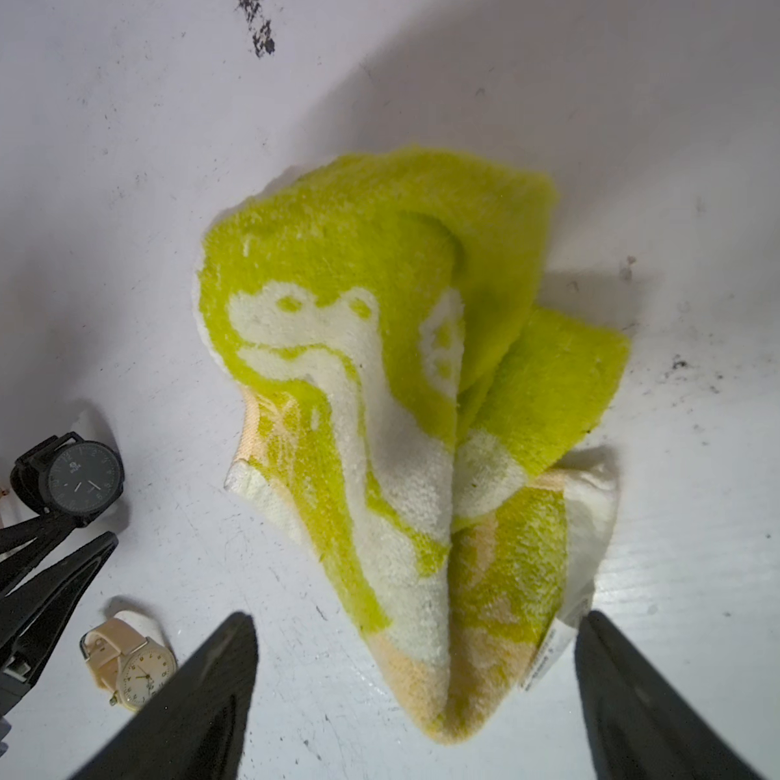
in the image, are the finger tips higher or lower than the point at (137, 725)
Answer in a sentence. The finger tips are higher in the image.
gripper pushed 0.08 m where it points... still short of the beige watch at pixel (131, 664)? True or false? true
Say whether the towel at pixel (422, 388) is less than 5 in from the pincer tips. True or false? true
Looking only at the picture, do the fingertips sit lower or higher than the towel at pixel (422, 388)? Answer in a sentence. In the picture, the fingertips appear lower than the towel at pixel (422, 388).
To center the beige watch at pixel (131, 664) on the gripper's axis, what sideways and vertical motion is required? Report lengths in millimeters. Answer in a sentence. The alignment correction needed for the beige watch at pixel (131, 664) in the tool frame is 174 mm to the left and 173 mm down.
